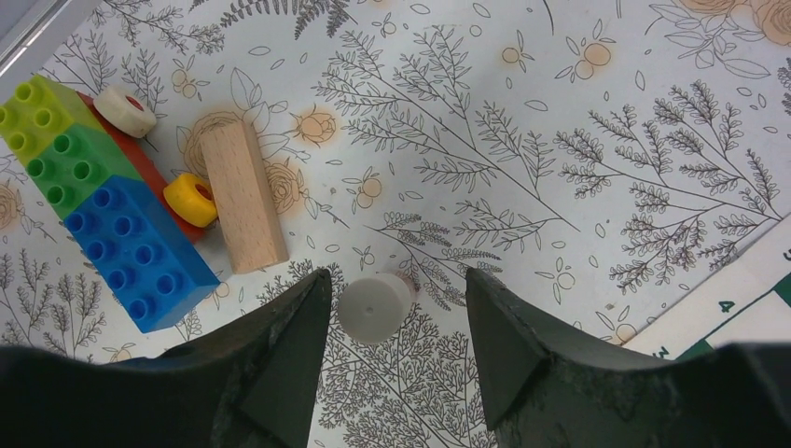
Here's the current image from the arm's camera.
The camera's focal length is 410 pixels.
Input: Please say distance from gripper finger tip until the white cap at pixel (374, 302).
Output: 0.015 metres.
